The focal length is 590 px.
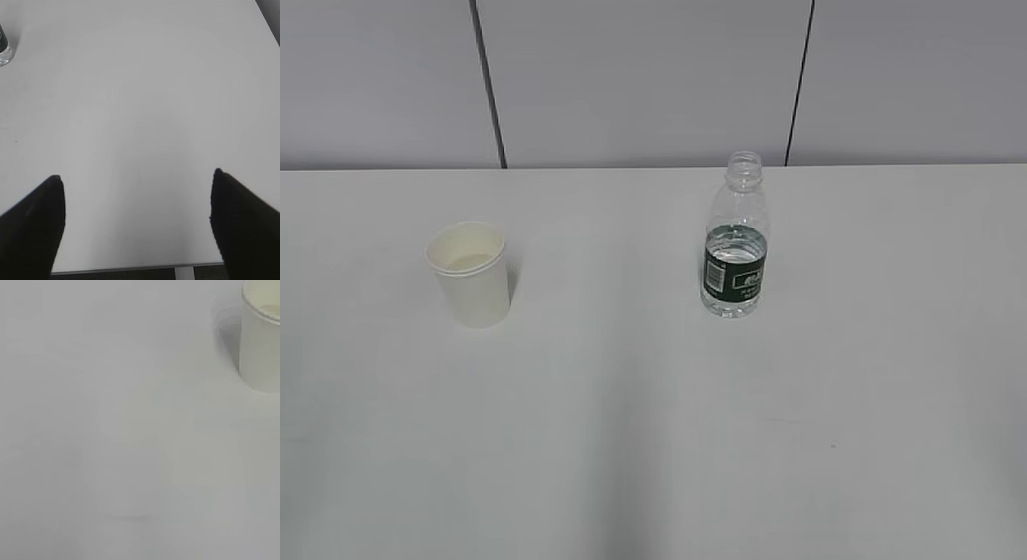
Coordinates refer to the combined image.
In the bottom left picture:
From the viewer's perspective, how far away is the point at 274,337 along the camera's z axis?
0.438 m

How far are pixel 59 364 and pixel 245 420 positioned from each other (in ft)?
0.530

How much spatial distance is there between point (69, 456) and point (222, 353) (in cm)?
17.1

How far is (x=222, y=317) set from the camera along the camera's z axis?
0.550 metres

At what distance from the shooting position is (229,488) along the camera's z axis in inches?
16.28

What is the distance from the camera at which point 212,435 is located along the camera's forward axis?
0.448 metres

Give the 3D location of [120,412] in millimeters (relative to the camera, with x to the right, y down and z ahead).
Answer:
(-15, -6, 462)

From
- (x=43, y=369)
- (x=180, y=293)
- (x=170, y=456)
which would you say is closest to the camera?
(x=170, y=456)

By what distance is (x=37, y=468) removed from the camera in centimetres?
42.3

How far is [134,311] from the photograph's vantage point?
552 mm

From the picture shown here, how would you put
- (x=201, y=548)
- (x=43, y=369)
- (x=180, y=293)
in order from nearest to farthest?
1. (x=201, y=548)
2. (x=43, y=369)
3. (x=180, y=293)

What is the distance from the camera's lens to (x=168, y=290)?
0.577 m

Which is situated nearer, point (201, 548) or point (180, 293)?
point (201, 548)

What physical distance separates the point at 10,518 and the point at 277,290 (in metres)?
0.269

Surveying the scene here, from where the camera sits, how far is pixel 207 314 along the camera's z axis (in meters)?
0.554

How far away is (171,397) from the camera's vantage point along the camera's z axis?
18.71 inches

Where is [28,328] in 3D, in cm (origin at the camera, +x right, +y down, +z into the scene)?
(-9.6, -7.9, 52.9)

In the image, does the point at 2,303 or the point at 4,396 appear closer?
the point at 4,396

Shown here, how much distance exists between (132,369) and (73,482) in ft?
0.414

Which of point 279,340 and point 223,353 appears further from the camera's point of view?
point 223,353

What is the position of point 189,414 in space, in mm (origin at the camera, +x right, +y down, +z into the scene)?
(39, -4, 463)

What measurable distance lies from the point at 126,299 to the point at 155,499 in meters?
0.231

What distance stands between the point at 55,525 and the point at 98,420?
0.322 ft
